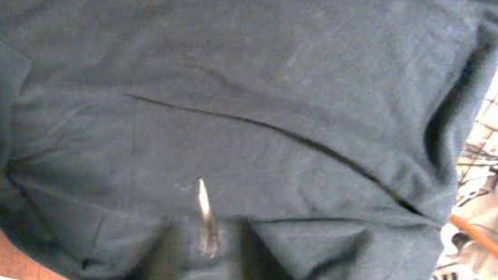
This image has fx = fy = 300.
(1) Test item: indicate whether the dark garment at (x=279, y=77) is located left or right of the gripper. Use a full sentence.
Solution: To center on the dark garment at (x=279, y=77), the arm must translate right.
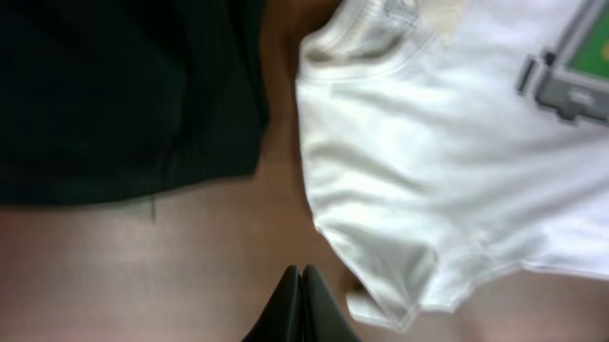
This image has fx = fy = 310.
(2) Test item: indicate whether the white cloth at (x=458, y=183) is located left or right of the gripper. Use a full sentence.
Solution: To center on the white cloth at (x=458, y=183), the arm must translate right.
